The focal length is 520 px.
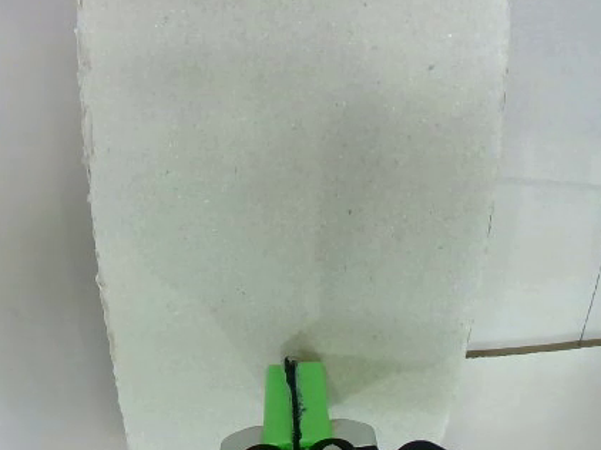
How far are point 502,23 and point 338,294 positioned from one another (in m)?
0.09

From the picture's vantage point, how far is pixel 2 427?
0.935 ft

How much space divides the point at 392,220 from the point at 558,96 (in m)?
0.14

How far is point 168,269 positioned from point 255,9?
74 mm

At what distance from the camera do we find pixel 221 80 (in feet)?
0.40

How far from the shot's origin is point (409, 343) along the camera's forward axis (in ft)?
0.50

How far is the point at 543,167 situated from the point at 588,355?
126 mm

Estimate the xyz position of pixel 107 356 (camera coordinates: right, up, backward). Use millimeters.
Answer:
(-106, -73, -265)

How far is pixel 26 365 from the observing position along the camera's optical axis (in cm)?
26.7

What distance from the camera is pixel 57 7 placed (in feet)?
0.66

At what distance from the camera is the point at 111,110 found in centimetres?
12.4

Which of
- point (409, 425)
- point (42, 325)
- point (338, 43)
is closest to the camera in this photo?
point (338, 43)

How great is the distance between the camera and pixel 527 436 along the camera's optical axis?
0.29m

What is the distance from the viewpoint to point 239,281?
0.468 feet

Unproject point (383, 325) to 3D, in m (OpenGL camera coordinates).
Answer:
(0.025, -0.029, -0.149)

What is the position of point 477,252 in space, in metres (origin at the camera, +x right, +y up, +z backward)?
(0.051, -0.008, -0.142)

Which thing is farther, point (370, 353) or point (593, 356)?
point (593, 356)

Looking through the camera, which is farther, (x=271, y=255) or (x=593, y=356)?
(x=593, y=356)

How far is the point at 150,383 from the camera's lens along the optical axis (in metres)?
0.15

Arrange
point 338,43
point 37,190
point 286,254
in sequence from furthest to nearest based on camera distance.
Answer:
point 37,190, point 286,254, point 338,43

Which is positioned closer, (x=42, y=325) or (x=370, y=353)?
(x=370, y=353)

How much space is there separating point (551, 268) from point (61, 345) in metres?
0.27

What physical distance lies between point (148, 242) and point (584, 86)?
211mm
